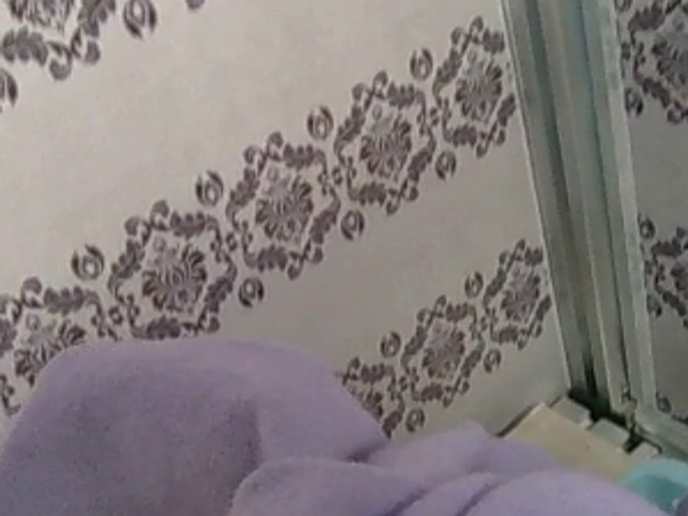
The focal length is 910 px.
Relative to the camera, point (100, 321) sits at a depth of 0.37 m.
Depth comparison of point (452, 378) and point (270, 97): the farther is point (452, 378).
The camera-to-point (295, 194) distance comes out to 0.41 m.
